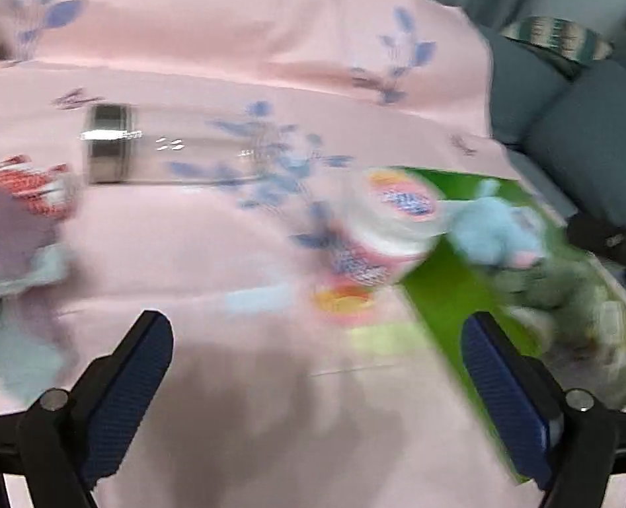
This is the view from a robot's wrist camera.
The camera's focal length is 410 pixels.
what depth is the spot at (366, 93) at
roughly 63.4 centimeters

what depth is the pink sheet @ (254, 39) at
roughly 53.7 centimeters

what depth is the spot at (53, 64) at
roughly 42.0 centimeters

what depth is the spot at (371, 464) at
roughly 21.7 centimeters

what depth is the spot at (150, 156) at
roughly 31.0 centimeters

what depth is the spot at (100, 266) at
roughly 25.1 centimeters

